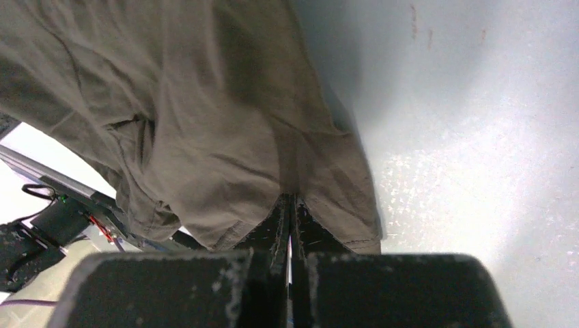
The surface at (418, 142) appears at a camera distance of 11 cm.
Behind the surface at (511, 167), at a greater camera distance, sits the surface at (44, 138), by 26 cm.
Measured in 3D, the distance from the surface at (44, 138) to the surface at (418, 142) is 44 cm.
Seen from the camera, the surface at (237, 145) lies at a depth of 14 cm.
